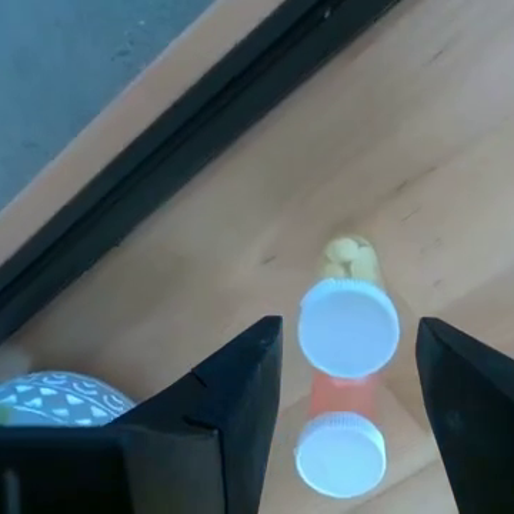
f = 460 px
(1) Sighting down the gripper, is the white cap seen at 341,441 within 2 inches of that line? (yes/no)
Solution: yes
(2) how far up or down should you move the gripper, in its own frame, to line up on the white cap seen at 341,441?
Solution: 1.4 inches down
